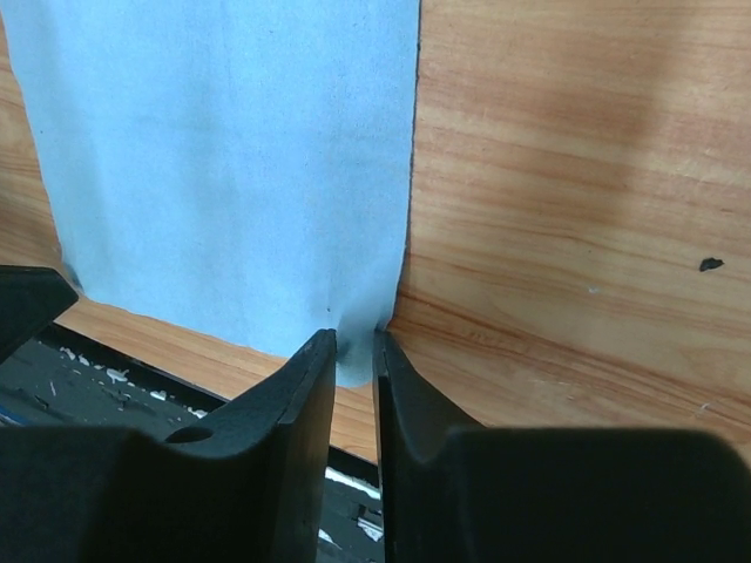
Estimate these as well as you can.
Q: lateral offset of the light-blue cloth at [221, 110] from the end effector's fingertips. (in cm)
3.7 centimeters left.
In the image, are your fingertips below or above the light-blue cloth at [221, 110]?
Below.
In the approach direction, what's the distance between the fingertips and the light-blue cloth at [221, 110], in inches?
1.8 inches.
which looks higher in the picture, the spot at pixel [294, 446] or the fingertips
The fingertips.
